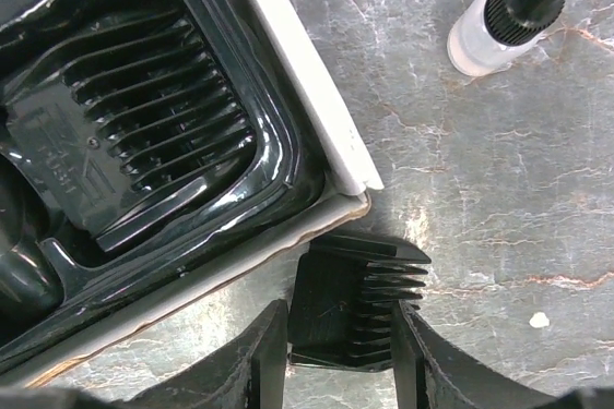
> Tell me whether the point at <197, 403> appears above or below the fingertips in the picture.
below
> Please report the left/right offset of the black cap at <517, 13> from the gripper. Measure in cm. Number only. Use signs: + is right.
+4.3
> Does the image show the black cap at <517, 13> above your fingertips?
yes
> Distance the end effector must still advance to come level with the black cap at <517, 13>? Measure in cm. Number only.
2.9
